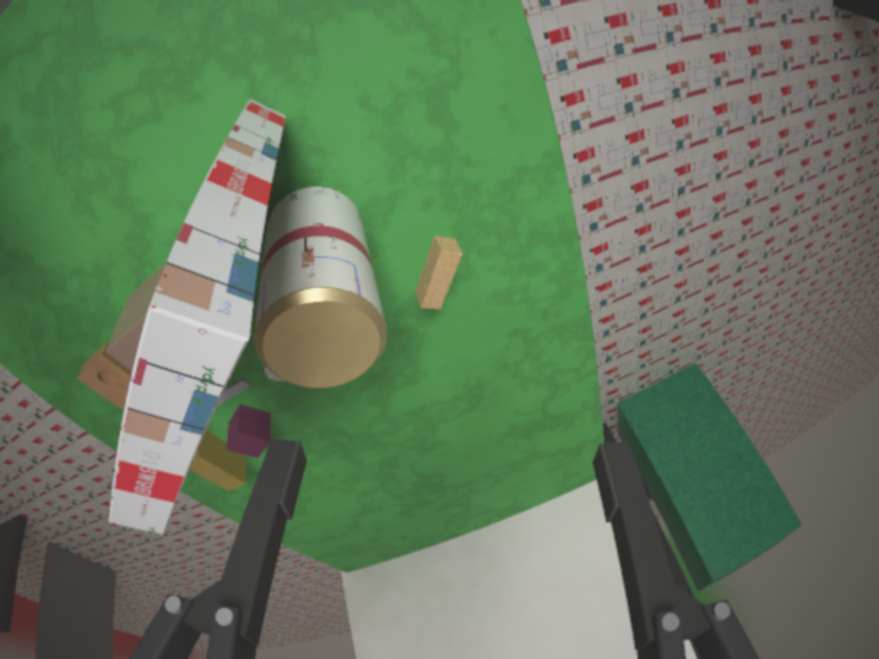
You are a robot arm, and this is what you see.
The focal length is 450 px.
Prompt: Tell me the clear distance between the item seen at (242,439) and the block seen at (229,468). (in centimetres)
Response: 3

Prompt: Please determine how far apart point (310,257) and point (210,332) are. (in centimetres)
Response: 13

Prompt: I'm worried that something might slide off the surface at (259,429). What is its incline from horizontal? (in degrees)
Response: 89

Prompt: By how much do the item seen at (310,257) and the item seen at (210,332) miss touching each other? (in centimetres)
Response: 2

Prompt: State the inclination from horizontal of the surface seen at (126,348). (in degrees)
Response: 0

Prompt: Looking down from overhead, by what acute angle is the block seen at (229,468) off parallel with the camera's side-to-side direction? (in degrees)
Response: 66

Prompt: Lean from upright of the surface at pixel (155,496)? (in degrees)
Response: 90

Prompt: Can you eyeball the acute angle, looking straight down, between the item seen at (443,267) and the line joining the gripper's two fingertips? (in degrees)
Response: 71

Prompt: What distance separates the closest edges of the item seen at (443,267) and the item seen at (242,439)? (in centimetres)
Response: 19

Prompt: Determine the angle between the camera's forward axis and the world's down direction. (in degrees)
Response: 45

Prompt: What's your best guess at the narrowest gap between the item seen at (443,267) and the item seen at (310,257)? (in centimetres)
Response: 5

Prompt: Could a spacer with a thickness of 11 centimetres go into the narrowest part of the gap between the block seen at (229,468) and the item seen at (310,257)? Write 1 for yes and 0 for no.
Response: 1

